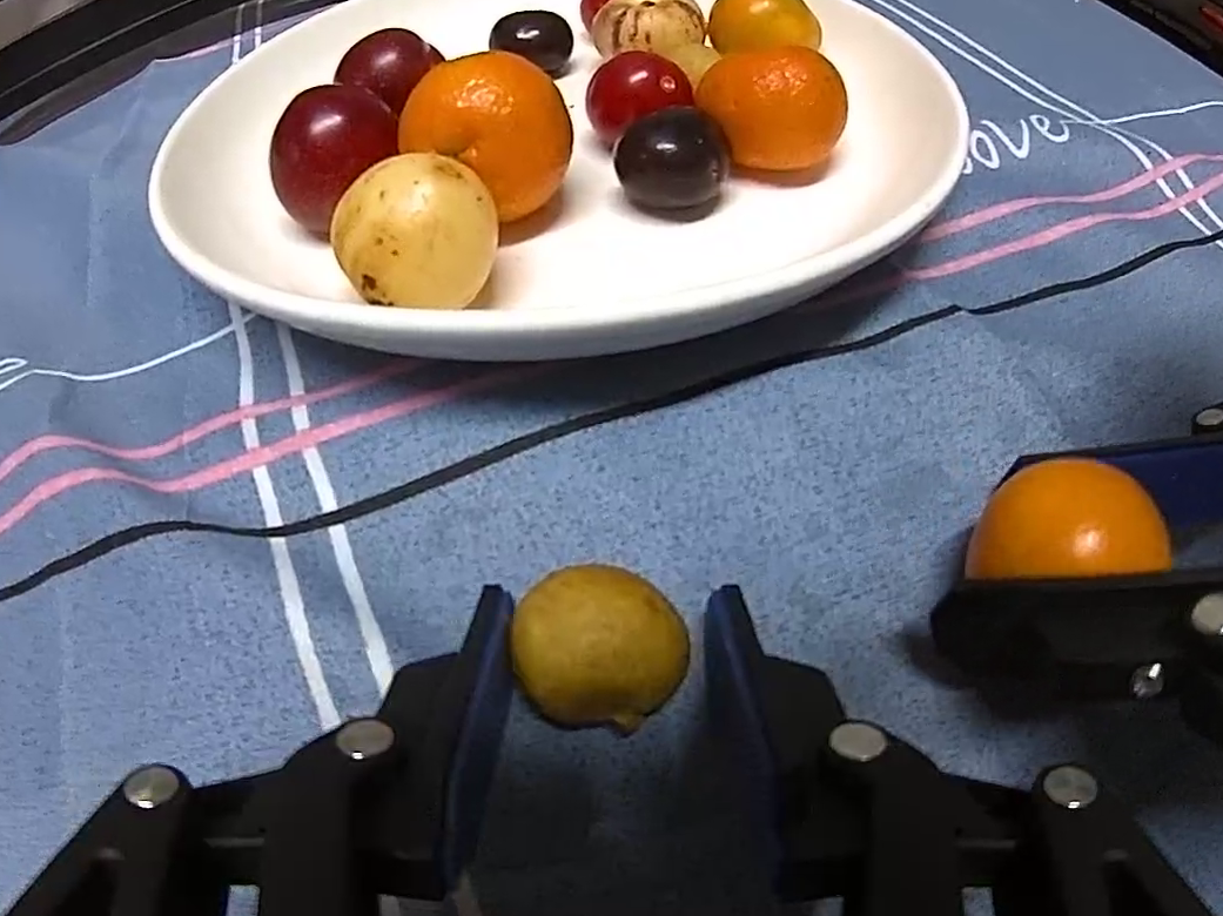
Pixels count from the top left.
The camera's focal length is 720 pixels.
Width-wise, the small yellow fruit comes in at 3 centimeters.
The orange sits 10 centimeters from the camera.
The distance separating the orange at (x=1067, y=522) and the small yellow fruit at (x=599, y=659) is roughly 8 centimeters.
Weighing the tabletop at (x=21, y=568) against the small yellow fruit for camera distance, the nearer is the small yellow fruit.
